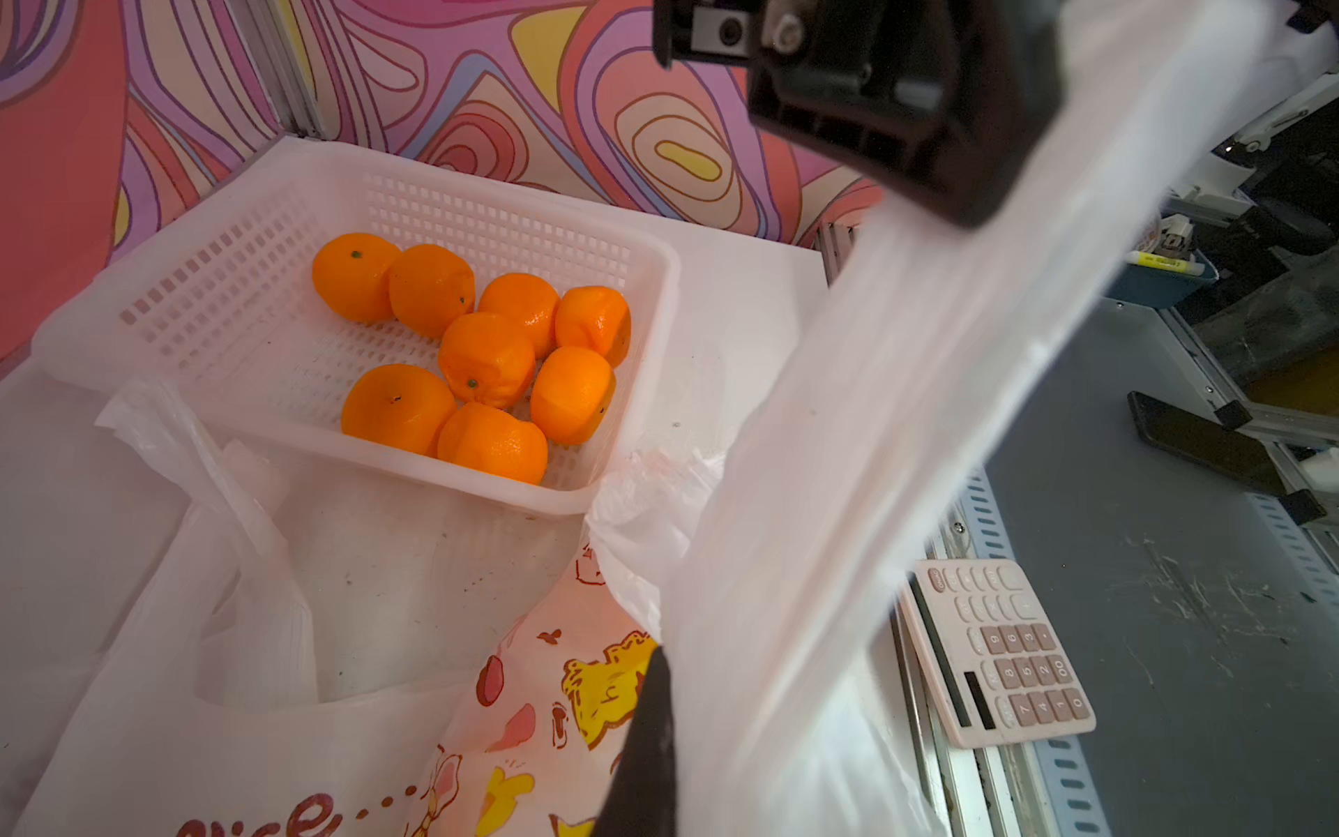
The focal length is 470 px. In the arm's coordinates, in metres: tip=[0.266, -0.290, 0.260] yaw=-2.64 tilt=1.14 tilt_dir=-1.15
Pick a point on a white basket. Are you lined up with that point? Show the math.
White basket: pixel (206, 312)
Where the gripper would land if lowered straight down: (603, 762)
Error right in the image ≈ -0.314 m
Error up in the image ≈ 0.246 m
Image right, in the arm's axes = (cos(yaw), sin(yaw)) = (cos(-2.64), sin(-2.64)) = (-0.877, -0.481)
Image up, in the arm's axes = (-sin(yaw), cos(yaw)) = (0.481, -0.877)
Move = error right × image right + error up × image up = -0.314 × (-0.877, -0.481) + 0.246 × (0.481, -0.877) = (0.394, -0.065) m
Goal = tip + move = (0.266, -0.290) + (0.394, -0.065) = (0.660, -0.355) m
Distance to move = √(0.394² + (-0.065)²) = 0.399 m
Lined up (within 0.02 m)? 0.399 ≥ 0.02, so no
